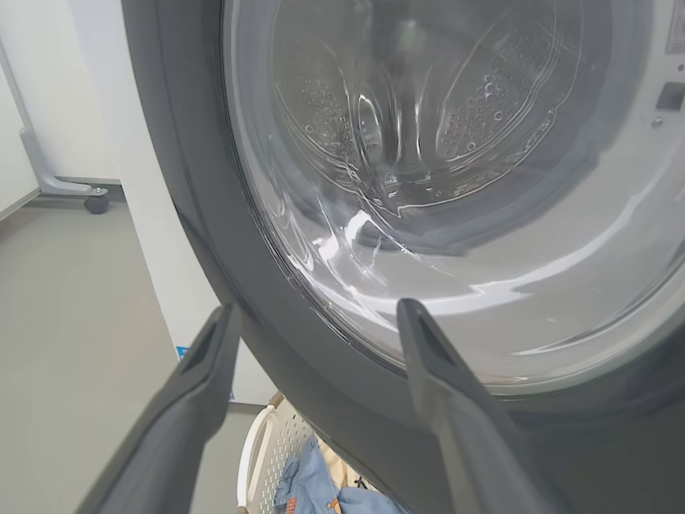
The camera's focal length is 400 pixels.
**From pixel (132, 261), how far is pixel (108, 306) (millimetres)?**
135 millimetres.

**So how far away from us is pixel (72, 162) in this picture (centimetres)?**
91.3 centimetres.

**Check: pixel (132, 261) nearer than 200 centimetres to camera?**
Yes.

